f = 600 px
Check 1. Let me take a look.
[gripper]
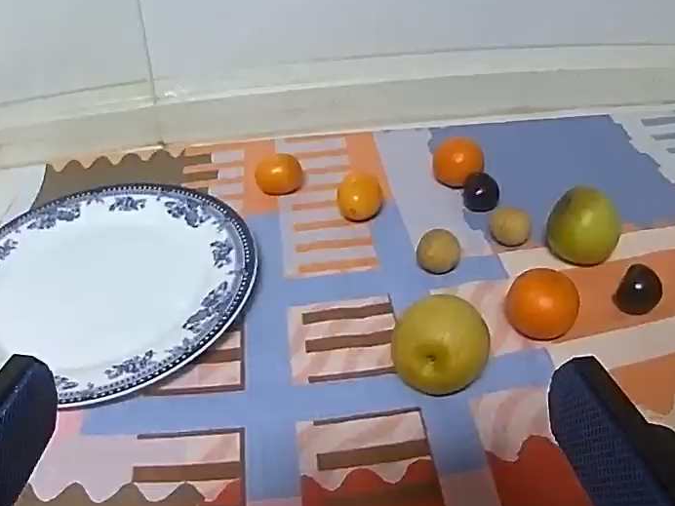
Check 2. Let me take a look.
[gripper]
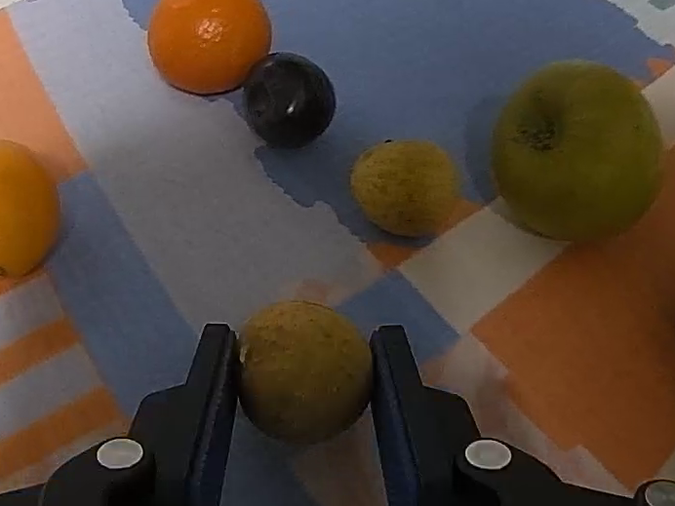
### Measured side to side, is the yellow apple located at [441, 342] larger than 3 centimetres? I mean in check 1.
Yep

